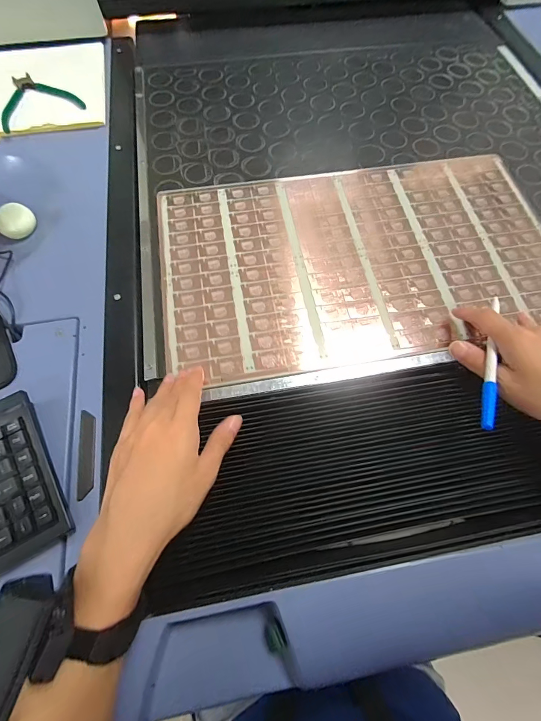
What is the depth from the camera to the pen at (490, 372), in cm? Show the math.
Edge pixels: (494, 298), (488, 431)
Real span across the view ≈ 13.1 cm
Apparent span = √((494 - 488)² + (431 - 298)²) = 133 px
Focal length ≈ 340 px
Distance = focal length · real span / apparent span = 340 · 13.1 / 133 = 33.5 cm
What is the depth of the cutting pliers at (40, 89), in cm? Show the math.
Edge pixels: (2, 129), (85, 102)
Real span across the view ≈ 14.1 cm
Apparent span = √((85 - 2)² + (129 - 102)²) = 87 px
Distance = focal length · real span / apparent span = 340 · 14.1 / 87 = 55.1 cm
